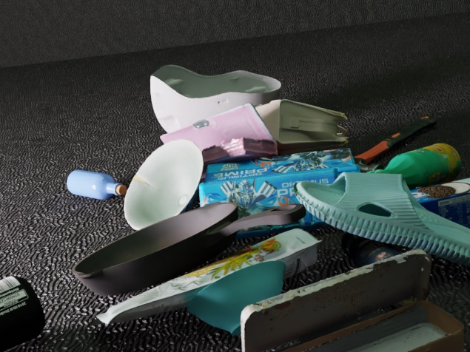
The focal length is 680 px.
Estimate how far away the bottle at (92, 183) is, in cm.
124.7
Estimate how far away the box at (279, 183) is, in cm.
103.8
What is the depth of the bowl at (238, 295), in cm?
76.0
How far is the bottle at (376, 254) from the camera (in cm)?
82.4
